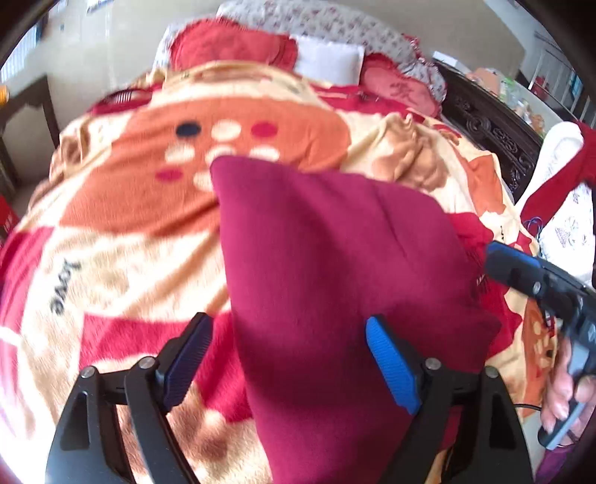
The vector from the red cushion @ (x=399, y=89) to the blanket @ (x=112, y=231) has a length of 1.00 m.
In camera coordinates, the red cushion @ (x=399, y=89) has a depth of 0.65 m.
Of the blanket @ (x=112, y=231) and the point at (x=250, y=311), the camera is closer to the point at (x=250, y=311).
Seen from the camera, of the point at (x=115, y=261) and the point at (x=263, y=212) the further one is the point at (x=115, y=261).
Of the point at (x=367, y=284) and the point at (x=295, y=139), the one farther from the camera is the point at (x=295, y=139).
